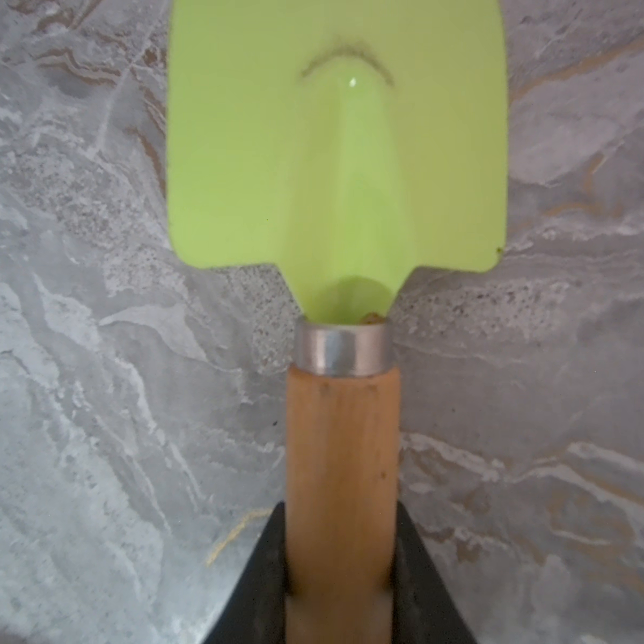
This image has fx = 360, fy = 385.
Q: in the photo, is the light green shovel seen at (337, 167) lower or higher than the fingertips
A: higher
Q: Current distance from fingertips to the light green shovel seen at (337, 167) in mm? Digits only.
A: 82
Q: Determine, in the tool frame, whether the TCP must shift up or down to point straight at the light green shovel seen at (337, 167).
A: up
